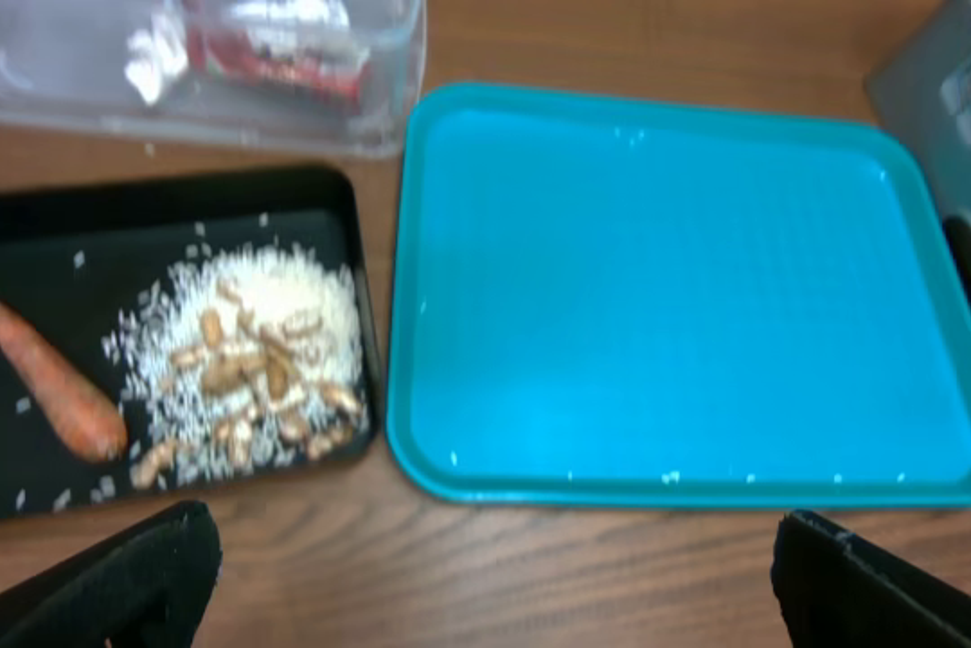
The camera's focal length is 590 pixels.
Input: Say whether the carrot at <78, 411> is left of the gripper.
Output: yes
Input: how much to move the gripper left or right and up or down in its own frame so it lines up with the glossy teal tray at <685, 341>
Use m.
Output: Move 0.127 meters right and 0.111 meters down.
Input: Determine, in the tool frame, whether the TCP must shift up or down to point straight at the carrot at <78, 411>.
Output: Shift down.
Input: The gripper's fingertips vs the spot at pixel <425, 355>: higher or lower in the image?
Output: In the image, the gripper's fingertips appear lower than the spot at pixel <425, 355>.
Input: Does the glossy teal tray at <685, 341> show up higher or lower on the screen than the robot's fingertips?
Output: The glossy teal tray at <685, 341> is higher in the photo.
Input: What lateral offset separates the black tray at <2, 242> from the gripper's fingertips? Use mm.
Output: Should be 303 millimeters left.
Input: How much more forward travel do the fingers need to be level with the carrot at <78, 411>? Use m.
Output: About 0.180 meters.
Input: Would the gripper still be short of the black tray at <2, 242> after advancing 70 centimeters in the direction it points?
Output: no
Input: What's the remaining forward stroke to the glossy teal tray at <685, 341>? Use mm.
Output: That'd be 281 millimeters.
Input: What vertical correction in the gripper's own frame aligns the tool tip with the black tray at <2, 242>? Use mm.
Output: The gripper should go 37 millimeters down.
